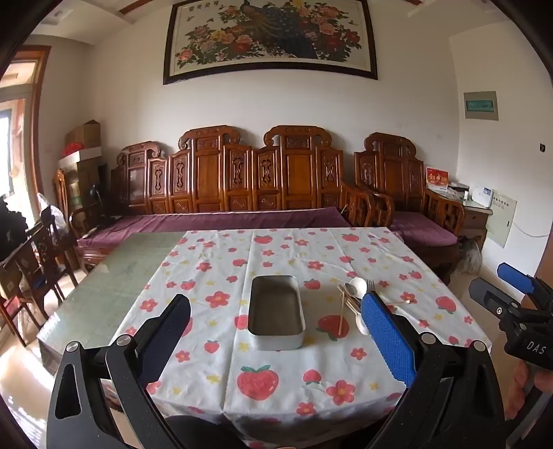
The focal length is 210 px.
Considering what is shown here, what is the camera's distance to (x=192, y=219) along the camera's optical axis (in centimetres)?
144.1

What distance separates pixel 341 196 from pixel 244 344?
137.5cm

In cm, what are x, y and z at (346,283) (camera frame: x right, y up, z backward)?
(20.4, -14.1, -58.6)

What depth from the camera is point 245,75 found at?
4.339ft

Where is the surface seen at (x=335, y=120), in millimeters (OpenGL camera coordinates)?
(468, 910, -1471)

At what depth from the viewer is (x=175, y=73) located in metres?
1.256

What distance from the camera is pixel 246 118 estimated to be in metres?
1.473

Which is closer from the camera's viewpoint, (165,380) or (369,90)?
(165,380)

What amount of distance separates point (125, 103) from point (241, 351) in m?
2.209

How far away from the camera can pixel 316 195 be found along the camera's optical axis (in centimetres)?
159.0

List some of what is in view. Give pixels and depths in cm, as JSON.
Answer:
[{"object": "strawberry-print cloth", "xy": [277, 373], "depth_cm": 35.8}, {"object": "empty grey metal tin", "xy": [275, 313], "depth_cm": 51.3}]

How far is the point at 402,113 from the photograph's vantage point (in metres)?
1.397

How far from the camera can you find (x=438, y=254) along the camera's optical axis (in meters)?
1.103

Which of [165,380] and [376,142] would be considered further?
[376,142]

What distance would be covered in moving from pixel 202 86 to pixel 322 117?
1.020m

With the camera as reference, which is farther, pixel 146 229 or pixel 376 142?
pixel 376 142

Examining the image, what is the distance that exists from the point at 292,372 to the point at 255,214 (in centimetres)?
124.9

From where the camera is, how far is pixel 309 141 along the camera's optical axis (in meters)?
1.501
